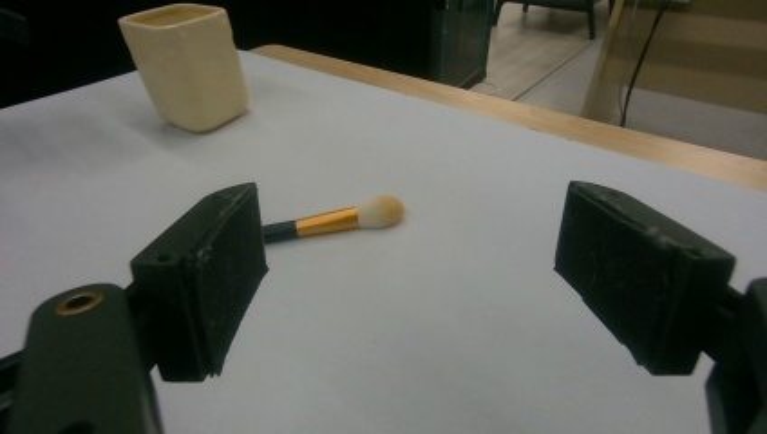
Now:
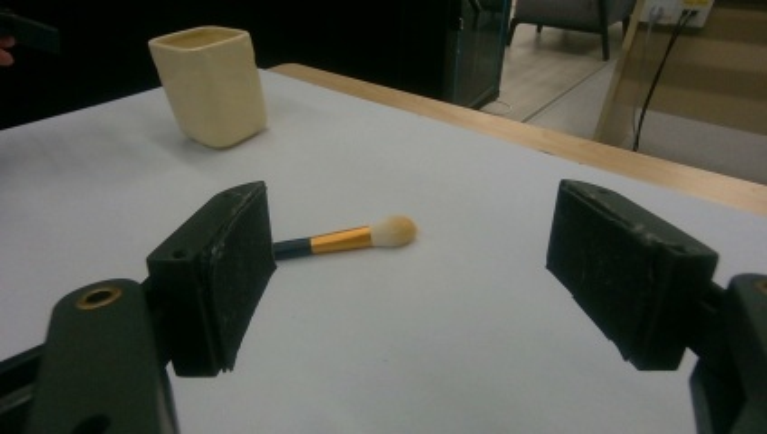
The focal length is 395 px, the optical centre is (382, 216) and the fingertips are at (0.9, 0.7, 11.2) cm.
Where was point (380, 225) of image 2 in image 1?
[368, 205]
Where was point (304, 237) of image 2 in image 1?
[288, 221]
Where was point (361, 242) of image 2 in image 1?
[348, 223]
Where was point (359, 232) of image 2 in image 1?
[345, 213]
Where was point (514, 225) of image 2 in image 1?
[505, 203]
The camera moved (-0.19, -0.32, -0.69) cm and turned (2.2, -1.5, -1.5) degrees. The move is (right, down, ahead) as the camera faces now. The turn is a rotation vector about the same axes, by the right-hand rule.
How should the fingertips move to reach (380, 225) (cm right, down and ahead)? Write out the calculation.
Same point in image 1: (368, 205)
Lens distortion: small
Corrected for the turn = (368, 205) rotated by (-2.2, 1.5, 1.5) degrees = (378, 220)
Disparity in y = 220 - 225 = -5 px, too small to triangulate
Depth ≈ 30.0 cm
Right of the camera = (x - centre x) × depth / focal length = (380 - 382) × 30.0 / 395 = -0.2 cm
Down from the camera = (y - centre y) × depth / focal length = (225 - 216) × 30.0 / 395 = 0.7 cm
From the fingertips = (right, down, depth) - fingertips = (-0.2, 0.7, 30.0) - (0.9, 0.7, 11.2) = (-1.1, 0.0, 18.8) cm
Would closing now pinch that exact spot? no
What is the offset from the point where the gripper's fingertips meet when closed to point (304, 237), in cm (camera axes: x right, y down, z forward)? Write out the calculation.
Same point in image 1: (288, 221)
Lens distortion: small
Corrected for the turn = (288, 221) rotated by (-2.2, 1.5, 1.5) degrees = (298, 234)
Disparity in x = 298 - 304 = -6 px, too small to triangulate
Depth ≈ 30.0 cm
Right of the camera = (x - centre x) × depth / focal length = (304 - 382) × 30.0 / 395 = -5.9 cm
Down from the camera = (y - centre y) × depth / focal length = (237 - 216) × 30.0 / 395 = 1.6 cm
From the fingertips = (right, down, depth) - fingertips = (-5.9, 1.6, 30.0) - (0.9, 0.7, 11.2) = (-6.8, 0.9, 18.8) cm
Would closing now pinch that exact spot? no
